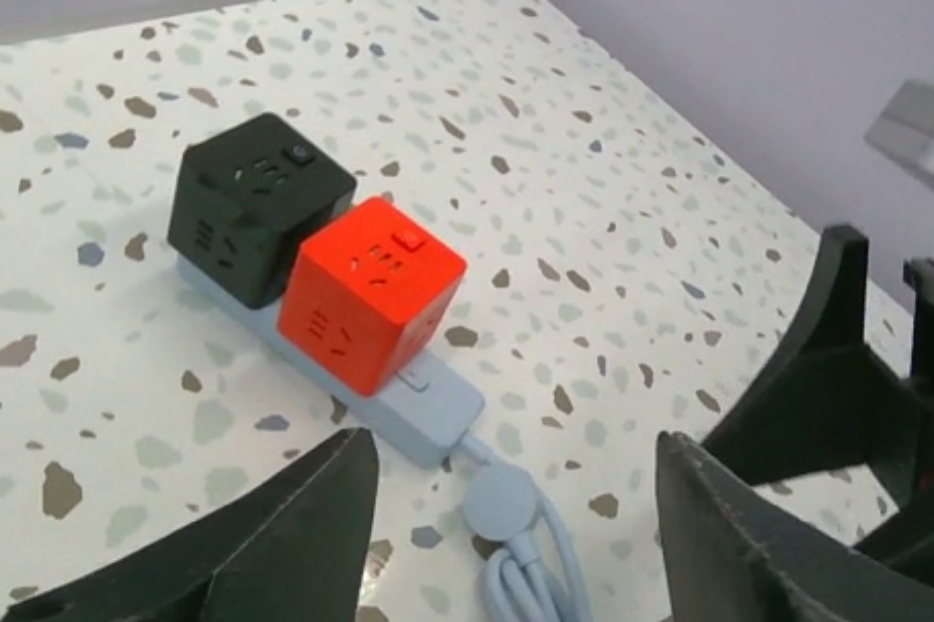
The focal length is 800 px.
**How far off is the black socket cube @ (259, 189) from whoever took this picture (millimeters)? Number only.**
357

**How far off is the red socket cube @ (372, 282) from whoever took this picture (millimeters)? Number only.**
354

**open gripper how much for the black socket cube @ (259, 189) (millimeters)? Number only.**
63

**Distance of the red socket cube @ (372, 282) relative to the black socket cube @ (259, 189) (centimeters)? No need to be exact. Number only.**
7

